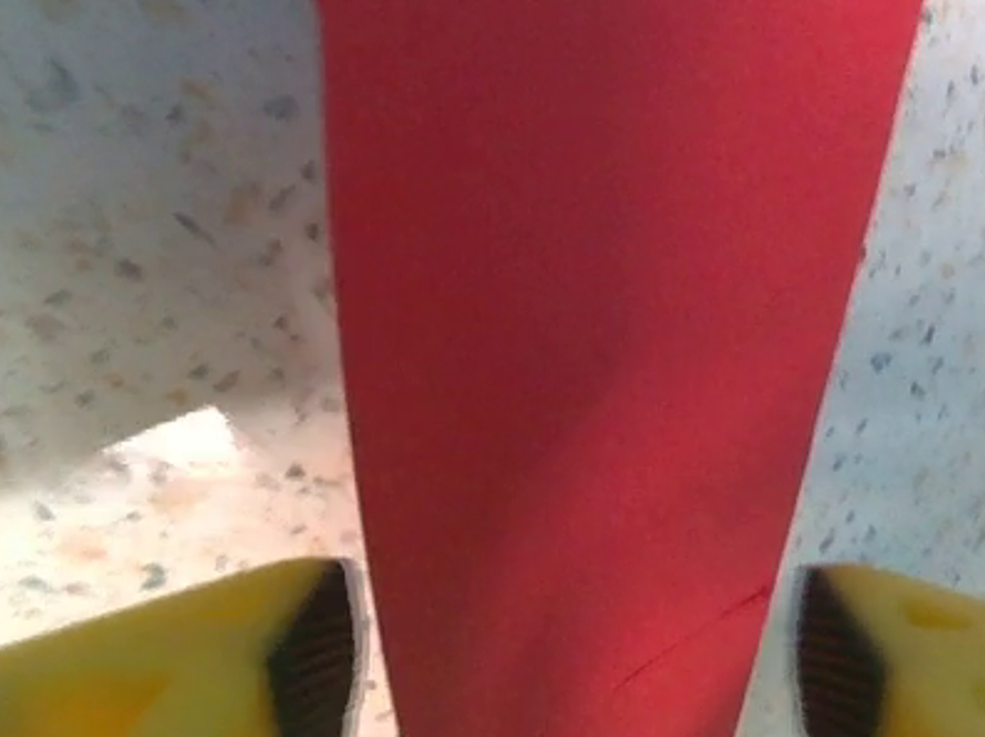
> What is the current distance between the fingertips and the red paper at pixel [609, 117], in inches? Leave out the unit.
2.1
